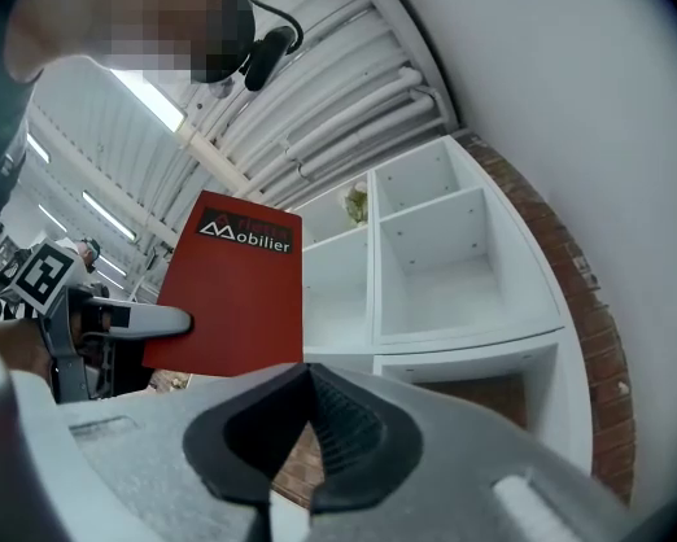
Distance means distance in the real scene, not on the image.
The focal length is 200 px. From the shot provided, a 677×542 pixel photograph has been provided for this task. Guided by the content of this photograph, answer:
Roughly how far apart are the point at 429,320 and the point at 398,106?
1.516 metres

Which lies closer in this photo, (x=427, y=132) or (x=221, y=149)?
(x=427, y=132)

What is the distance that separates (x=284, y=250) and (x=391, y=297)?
0.883 ft

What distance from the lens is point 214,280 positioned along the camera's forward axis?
0.199 meters

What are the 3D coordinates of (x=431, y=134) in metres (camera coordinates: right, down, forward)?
(0.637, -0.884, 1.088)

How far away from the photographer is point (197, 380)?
0.605 meters

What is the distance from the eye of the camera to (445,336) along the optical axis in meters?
0.275

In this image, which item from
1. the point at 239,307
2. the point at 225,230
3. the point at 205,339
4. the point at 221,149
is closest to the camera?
the point at 205,339

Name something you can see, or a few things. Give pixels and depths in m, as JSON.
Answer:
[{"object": "shelf", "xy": [439, 270], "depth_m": 0.602}]

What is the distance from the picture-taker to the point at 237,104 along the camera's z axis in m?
1.209

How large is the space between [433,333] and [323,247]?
1.353 ft

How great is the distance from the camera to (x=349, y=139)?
1142mm

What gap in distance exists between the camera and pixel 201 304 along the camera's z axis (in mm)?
181

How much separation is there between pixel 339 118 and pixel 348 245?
3.220 ft

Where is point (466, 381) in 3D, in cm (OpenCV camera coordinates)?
(30.6, 25.9, 39.7)

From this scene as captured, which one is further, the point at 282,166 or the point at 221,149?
the point at 221,149

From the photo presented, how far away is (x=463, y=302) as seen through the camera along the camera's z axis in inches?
20.04

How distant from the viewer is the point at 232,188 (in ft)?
5.617
